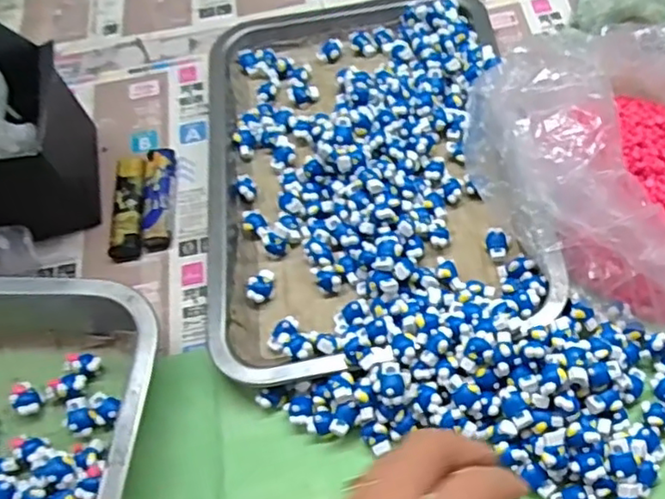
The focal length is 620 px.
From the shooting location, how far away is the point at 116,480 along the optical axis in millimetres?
310

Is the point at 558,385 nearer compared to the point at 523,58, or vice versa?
the point at 558,385

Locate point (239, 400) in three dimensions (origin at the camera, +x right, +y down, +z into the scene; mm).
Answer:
(-52, 89, 365)

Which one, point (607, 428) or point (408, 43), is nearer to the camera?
point (607, 428)

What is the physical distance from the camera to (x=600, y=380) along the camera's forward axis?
290mm

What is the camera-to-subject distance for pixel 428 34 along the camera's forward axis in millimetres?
487

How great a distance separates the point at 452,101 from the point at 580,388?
234 millimetres

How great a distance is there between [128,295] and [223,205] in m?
0.088

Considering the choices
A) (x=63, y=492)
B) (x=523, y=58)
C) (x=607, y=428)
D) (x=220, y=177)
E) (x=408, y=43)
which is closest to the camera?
(x=607, y=428)

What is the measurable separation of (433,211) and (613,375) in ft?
0.524

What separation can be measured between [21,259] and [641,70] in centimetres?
42.2

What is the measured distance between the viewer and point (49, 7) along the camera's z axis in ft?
2.041

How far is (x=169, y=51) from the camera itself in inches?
22.07

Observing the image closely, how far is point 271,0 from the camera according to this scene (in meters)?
0.571

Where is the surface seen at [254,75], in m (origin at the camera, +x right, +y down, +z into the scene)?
(-0.054, -0.129, 0.516)

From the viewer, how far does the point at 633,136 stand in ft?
1.232

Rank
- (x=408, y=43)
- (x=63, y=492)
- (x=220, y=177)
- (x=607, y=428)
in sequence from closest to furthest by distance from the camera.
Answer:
1. (x=607, y=428)
2. (x=63, y=492)
3. (x=220, y=177)
4. (x=408, y=43)

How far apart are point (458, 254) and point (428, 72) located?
150mm

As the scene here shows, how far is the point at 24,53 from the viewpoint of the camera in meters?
0.459

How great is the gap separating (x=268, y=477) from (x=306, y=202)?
17.9 cm

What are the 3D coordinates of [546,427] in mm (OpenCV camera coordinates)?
(109, 91, 293)

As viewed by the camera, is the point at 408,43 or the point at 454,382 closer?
the point at 454,382

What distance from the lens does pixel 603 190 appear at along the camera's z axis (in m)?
0.311
